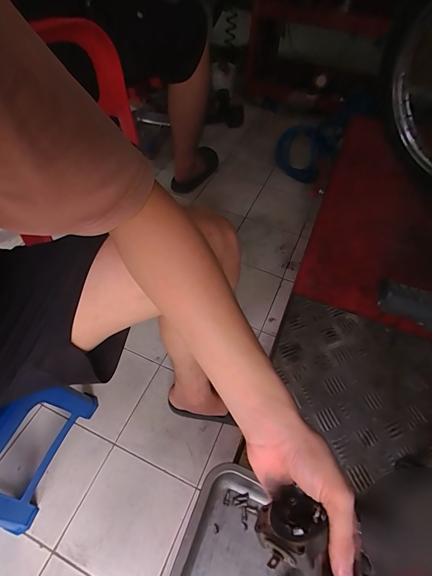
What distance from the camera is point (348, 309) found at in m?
0.702

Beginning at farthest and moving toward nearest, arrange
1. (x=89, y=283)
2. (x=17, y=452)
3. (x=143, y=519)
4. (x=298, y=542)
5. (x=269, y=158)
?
(x=269, y=158) > (x=17, y=452) > (x=143, y=519) > (x=89, y=283) > (x=298, y=542)

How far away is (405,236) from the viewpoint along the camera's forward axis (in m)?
0.759

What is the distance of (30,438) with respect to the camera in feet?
2.315

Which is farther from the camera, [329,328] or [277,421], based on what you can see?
[329,328]

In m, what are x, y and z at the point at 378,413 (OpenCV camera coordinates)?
(0.295, 0.227, 0.580)

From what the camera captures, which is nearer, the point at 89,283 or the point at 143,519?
the point at 89,283

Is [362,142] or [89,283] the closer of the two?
[89,283]

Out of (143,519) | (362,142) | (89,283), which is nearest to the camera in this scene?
(89,283)

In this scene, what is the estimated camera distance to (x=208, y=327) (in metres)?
0.282

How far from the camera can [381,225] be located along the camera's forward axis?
81.0 centimetres

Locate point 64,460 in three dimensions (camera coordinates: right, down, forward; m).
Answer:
(-0.323, 0.367, 0.681)

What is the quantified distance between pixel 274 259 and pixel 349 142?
634 millimetres

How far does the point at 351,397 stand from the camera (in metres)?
0.594

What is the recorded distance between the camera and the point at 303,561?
0.234 m

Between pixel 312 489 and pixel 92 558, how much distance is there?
571 mm

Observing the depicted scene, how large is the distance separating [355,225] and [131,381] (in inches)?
27.45

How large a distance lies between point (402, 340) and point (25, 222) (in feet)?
2.279

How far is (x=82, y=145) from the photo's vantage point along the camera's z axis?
9.24 inches

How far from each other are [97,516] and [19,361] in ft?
1.406

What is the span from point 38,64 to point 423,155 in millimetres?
994

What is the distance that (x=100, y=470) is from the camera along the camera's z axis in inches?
26.48

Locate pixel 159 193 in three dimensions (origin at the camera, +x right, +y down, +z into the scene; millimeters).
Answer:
(-52, -88, 298)
